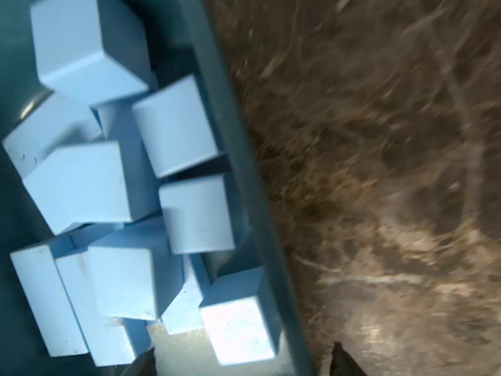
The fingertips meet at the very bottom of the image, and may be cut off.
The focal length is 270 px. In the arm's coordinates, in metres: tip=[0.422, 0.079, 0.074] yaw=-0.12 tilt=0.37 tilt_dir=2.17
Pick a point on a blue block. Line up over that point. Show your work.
Blue block: at (88, 32)
Going straight down, the gripper lands at: (255, 319)
Error right in the picture ≈ -0.056 m
Error up in the picture ≈ 0.106 m
Picture right, in the arm's axes = (cos(yaw), sin(yaw)) = (cos(-0.12), sin(-0.12)) = (0.993, -0.120)
Picture up, in the arm's axes = (-sin(yaw), cos(yaw)) = (0.120, 0.993)
Move = error right × picture right + error up × picture up = -0.056 × (0.993, -0.120) + 0.106 × (0.120, 0.993) = (-0.043, 0.112) m
New position = tip + move = (0.422, 0.079) + (-0.043, 0.112) = (0.379, 0.191) m
Distance to move = √((-0.043)² + 0.112²) = 0.120 m
Already lined up (within 0.02 m)? 0.120 ≥ 0.02, so no
